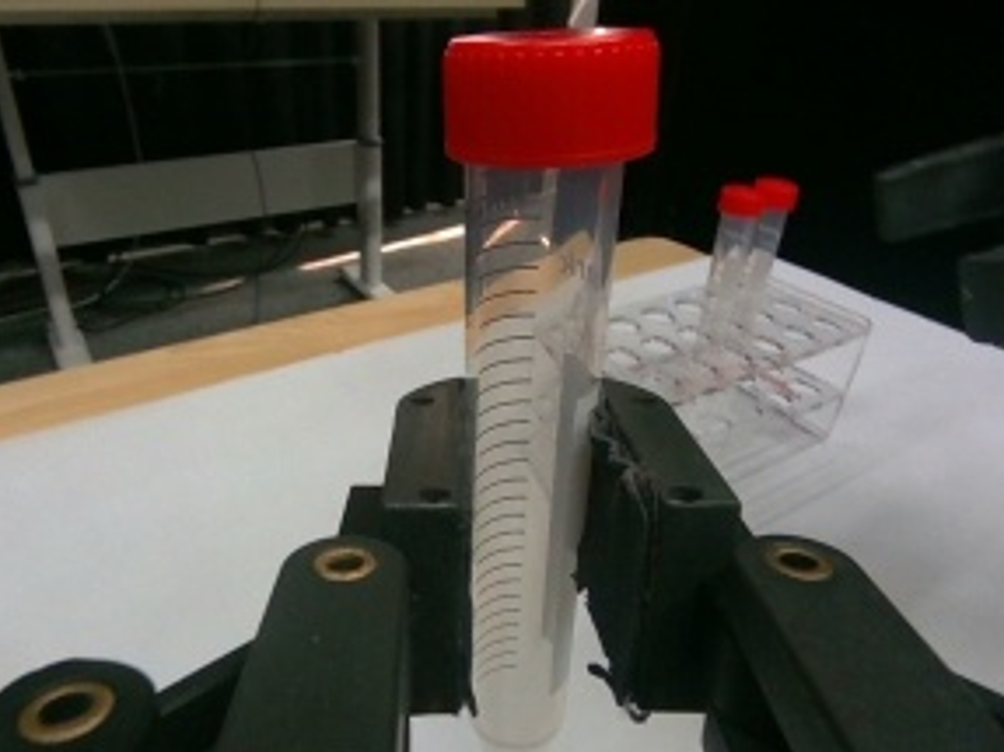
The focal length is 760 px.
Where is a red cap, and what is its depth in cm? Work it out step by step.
Location: (550, 89)
Edge pixels: (446, 97), (655, 97)
Apparent size = 655 − 446 = 209 px
Physical size ≈ 2.0 cm
Distance = focal length × physical size ÷ apparent size = 760 × 2.0 ÷ 209 = 7.3 cm
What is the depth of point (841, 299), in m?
0.587
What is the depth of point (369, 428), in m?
0.411
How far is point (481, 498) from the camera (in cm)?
9.0
